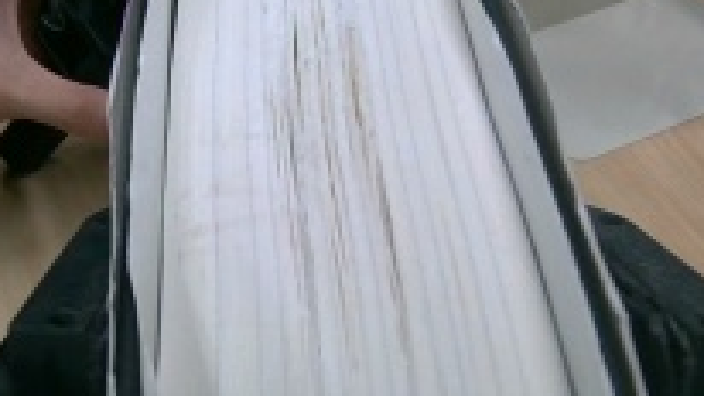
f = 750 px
Report the depth value at point 476,363.
7.6 cm
If I drew a straight line from point 87,63 to point 100,83, how long would it be?
1.0 cm
In this photo, does point 22,97 lie less than 14 cm from the point the shot was taken from?
no
Which lies at the greater depth: point 87,134 or point 681,298?
point 87,134
How far away from the viewer does point 87,63 sit?
27.1 cm
how about point 49,56, is it farther than 60 cm from the camera
no
I'm checking: point 100,83 further than 20 cm from the camera?
yes
If you measured straight from point 681,298 to point 87,134 with a ruler, what would you get?
23.3 cm
